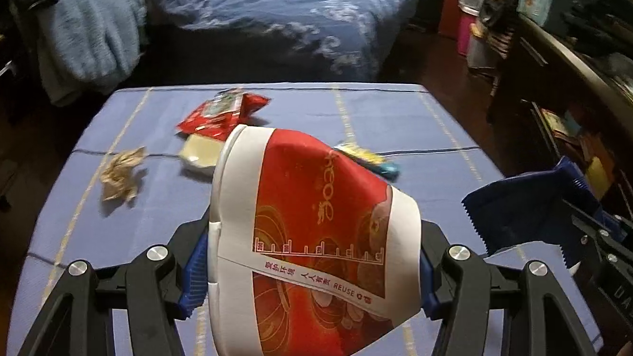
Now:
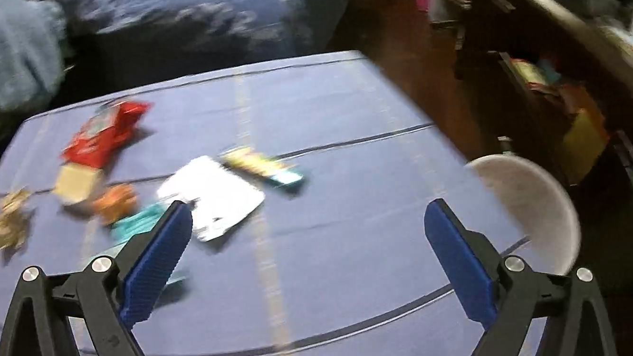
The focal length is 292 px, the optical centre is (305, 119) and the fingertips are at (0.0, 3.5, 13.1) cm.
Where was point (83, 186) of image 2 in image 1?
[216, 153]
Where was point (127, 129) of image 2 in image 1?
[246, 115]
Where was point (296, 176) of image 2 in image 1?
[392, 168]
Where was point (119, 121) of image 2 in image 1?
[242, 107]
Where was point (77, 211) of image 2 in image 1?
[201, 174]
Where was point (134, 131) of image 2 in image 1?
[249, 119]
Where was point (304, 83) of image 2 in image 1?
[388, 104]
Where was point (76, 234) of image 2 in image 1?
[201, 192]
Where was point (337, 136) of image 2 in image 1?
[417, 146]
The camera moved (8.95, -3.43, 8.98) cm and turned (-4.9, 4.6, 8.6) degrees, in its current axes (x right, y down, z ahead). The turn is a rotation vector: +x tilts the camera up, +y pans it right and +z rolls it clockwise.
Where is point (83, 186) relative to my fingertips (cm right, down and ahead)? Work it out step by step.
Match in image 1: (216, 153)
Lens distortion: too large to triangulate
Depth by eye ≈ 20.8 cm
Right of the camera ≈ -20.6 cm
Down from the camera ≈ 6.2 cm
Offset = (right, down, depth) - fingertips = (-20.6, 6.2, 20.8) - (0.0, 3.5, 13.1) = (-20.6, 2.7, 7.7) cm
If I closed now, would that point be between the fingertips? no
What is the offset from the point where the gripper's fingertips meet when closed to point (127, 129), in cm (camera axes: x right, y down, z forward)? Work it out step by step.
Match in image 1: (246, 115)
Lens distortion: too large to triangulate
Depth by eye ≈ 28.2 cm
Right of the camera ≈ -20.0 cm
Down from the camera ≈ 1.1 cm
Offset = (right, down, depth) - fingertips = (-20.0, 1.1, 28.2) - (0.0, 3.5, 13.1) = (-20.0, -2.4, 15.1) cm
If I closed now, would that point be between the fingertips? no
